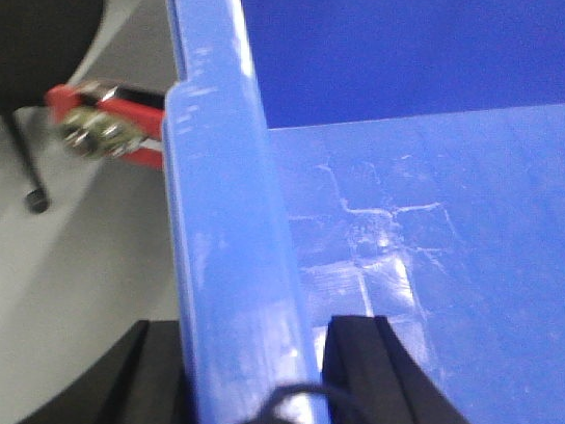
> Report the point-to-point distance between the spot at pixel 239,122 and the spot at pixel 406,374.
(a) 6.1 centimetres (b) 4.3 centimetres
a
> Report the point-to-point distance between the spot at pixel 445,188 and the spot at pixel 97,200.
(a) 132.4 centimetres (b) 284.2 centimetres (c) 61.7 centimetres
a
> Report the point-to-point distance between the spot at pixel 468,186 and the spot at pixel 311,399.
(a) 5.8 centimetres (b) 2.8 centimetres (c) 12.1 centimetres (d) 25.1 centimetres
d
> I'd like the distance from the camera to the spot at pixel 239,122.
(a) 7.8 centimetres (b) 11.3 centimetres
b
> Which is closest to the camera between the spot at pixel 97,200 and the spot at pixel 406,374?
(a) the spot at pixel 97,200 (b) the spot at pixel 406,374
b
> Estimate the distance between the camera and the spot at pixel 468,186.
(a) 31.3 centimetres (b) 18.5 centimetres
a
> What's the z-distance of the spot at pixel 444,386 from the camera?
(a) 16.8 centimetres (b) 26.2 centimetres
b
